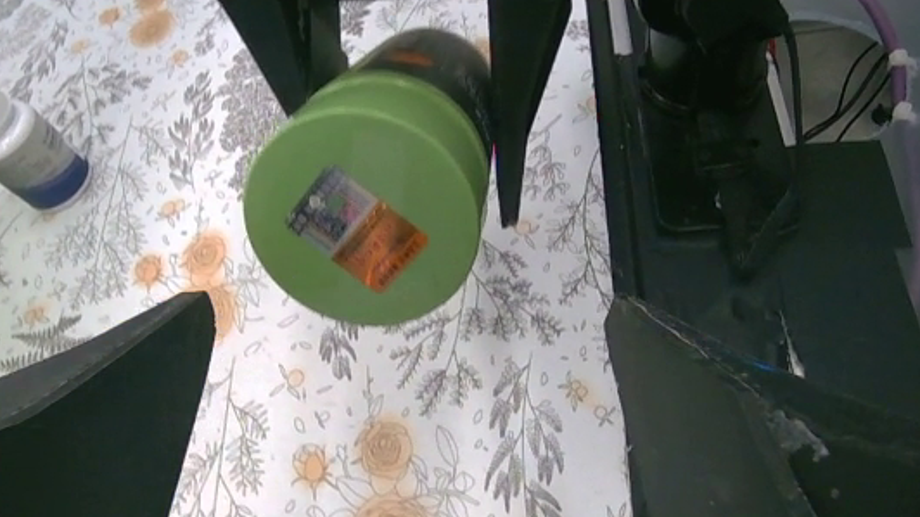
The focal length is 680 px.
How far must I push the gripper forward so the fingertips line up with the small white-capped bottle? Use a full sentence.

Along where the gripper points, the separation between its tips and the small white-capped bottle is 22.9 centimeters.

Should you shift left or right to be lined up with the small white-capped bottle? Use a full sentence.

With the gripper as reference, the small white-capped bottle sits to the left.

